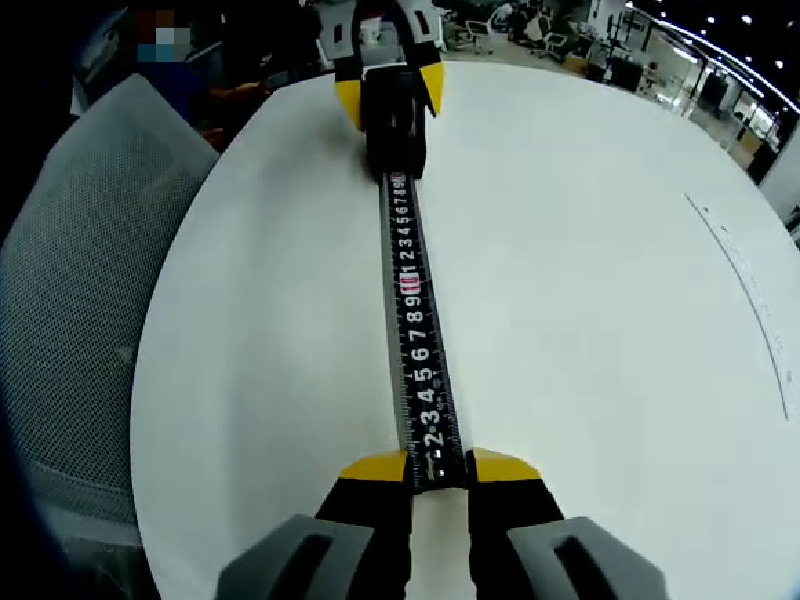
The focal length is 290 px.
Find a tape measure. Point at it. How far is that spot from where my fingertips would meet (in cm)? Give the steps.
Where the fingertips would meet: pixel (440, 448), depth ≈ 12.5 cm
Tape measure: pixel (426, 410), depth ≈ 11.9 cm
Forward = object depth - fingertip depth = 11.9 - 12.5 = -0.6 cm
Right of the fingertips ≈ -0.6 cm
Down from the fingertips ≈ -2.2 cm
Straight-line distance = √(forward² + right² + down²) = √((-0.6)² + (-0.6)² + (-2.2)²) = 2.4 cm
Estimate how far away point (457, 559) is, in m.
0.10
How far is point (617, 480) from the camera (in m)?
0.12
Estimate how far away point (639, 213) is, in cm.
21.5
